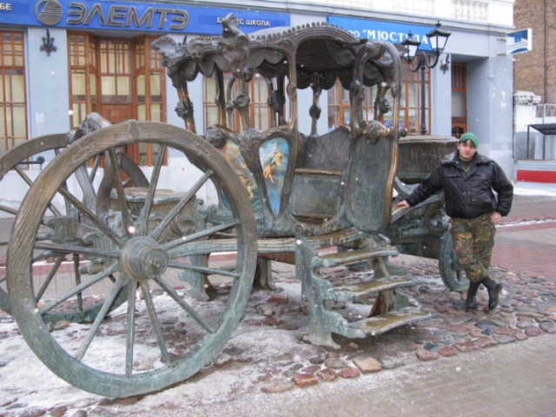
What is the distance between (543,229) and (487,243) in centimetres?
643

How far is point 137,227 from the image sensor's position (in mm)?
3551

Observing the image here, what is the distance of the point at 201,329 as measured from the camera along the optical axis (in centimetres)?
480

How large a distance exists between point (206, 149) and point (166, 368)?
50.8 inches

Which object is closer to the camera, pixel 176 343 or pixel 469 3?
pixel 176 343

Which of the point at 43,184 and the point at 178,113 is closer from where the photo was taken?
the point at 43,184

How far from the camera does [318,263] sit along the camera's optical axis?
4.27 metres

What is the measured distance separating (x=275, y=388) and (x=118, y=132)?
173cm

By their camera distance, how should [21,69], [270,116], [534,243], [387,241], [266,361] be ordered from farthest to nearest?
[21,69]
[534,243]
[270,116]
[387,241]
[266,361]

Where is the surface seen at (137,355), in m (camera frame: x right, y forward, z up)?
(-0.97, 4.21, -1.02)

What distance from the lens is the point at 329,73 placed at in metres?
5.79

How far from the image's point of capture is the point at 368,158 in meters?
4.91

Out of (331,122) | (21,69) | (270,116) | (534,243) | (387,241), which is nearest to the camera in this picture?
(387,241)

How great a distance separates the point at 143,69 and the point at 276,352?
10.9 meters

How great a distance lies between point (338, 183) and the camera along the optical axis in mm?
5250

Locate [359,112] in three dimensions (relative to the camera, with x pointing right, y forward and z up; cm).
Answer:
(67, 506, 80)

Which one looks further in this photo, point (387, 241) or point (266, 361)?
point (387, 241)

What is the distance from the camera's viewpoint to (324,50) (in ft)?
17.0

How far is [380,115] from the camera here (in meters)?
5.36

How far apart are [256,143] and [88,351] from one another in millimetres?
1879

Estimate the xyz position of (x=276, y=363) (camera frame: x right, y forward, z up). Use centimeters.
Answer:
(-1, 403, -103)

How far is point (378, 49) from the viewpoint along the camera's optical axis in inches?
190

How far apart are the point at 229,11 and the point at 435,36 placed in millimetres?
4858
